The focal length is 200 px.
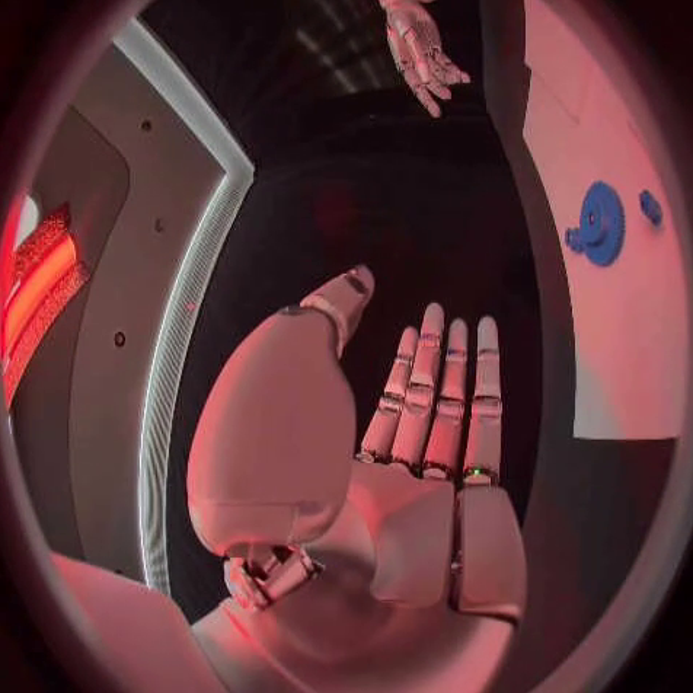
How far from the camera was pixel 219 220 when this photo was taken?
1207 mm

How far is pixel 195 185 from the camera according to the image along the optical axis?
101.6 centimetres

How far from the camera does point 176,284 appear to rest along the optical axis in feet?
3.496

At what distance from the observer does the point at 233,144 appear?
112.6cm

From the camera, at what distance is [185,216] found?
3.345ft

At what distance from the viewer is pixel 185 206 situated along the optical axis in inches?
39.38
